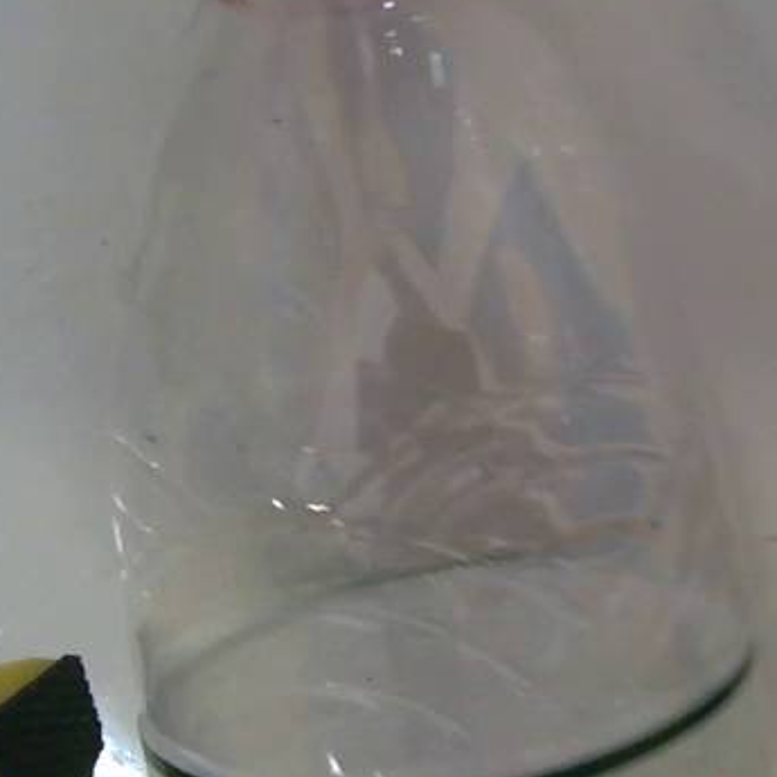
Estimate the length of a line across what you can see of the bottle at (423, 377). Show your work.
Physical span ≈ 7.6 cm
Opposite edges: (116, 417), (647, 349)
Span in the image = √((647 - 116)² + (417 - 349)²) = 535 px
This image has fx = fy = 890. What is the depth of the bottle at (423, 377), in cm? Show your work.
Distance from the camera = focal length × physical span / span in the image = 890 × 7.6 / 535 = 12.6 cm
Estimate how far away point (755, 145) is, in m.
0.13
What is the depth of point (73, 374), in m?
0.12
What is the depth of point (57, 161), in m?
0.12
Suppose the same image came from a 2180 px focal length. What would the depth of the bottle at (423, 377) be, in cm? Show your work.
Distance from the camera = focal length × physical span / span in the image = 2180 × 7.6 / 535 = 31.0 cm
